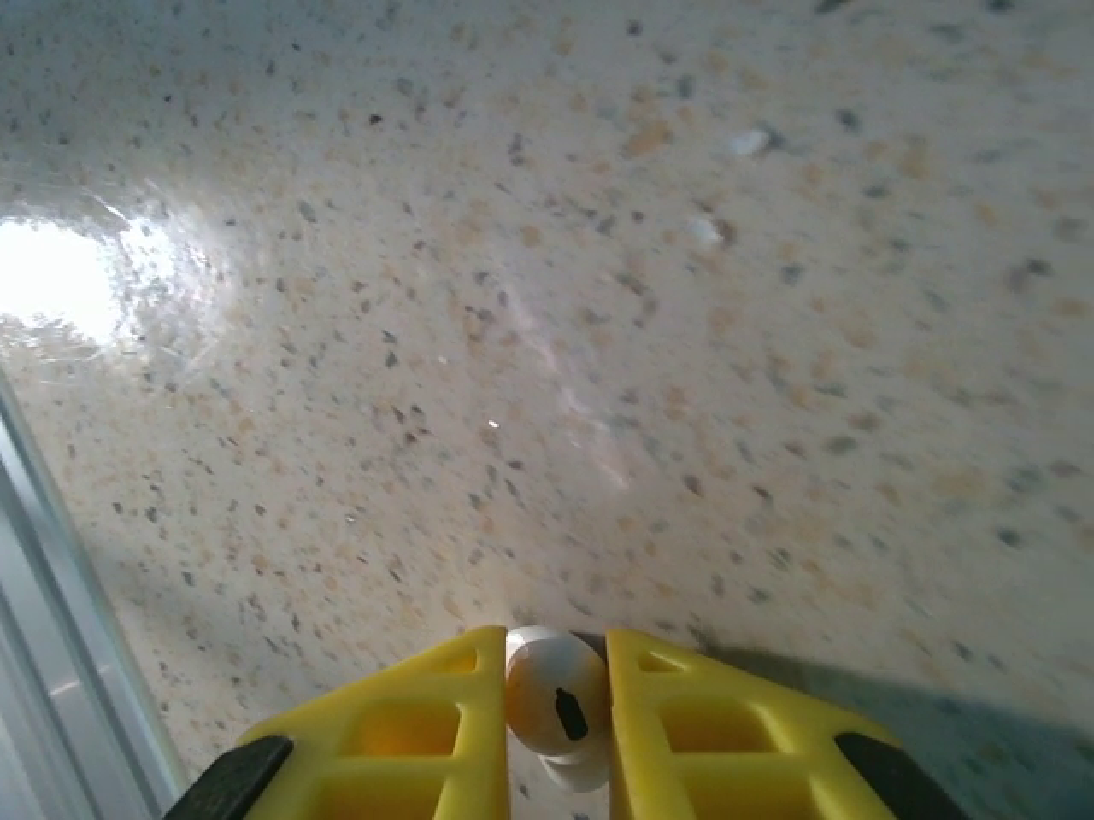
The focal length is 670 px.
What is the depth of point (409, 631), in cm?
11.5
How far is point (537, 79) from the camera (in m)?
0.09
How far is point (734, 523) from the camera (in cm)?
8.5
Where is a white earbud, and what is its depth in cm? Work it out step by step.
Pixel: (556, 679)
Edges: (557, 631), (557, 783)
Apparent span = 783 - 631 = 152 px
Actual span ≈ 2.2 cm
Distance from the camera = focal length × actual span / apparent span = 670 × 2.2 / 152 = 9.7 cm
